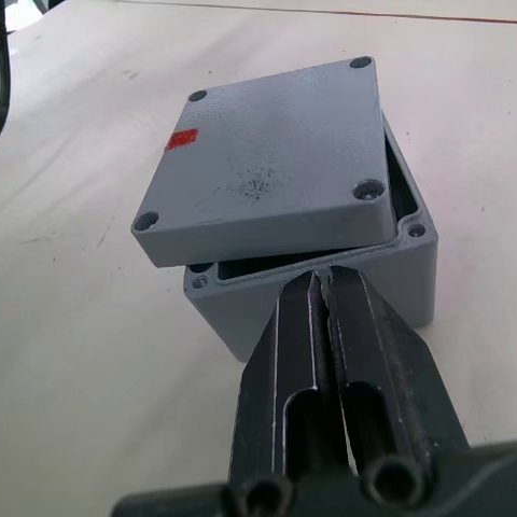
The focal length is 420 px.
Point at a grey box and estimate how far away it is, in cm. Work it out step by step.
Position in the image: (271, 169)
Opposite edges: (154, 176), (383, 149)
Size in the image = sqrt((383 - 154)^2 + (176 - 149)^2) = 231 px
Actual size: about 6.5 cm
Depth = focal length * actual size / size in the image = 420 * 6.5 / 231 = 11.8 cm
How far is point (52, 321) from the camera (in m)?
0.159
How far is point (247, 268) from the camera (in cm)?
11.8
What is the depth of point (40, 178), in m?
0.227
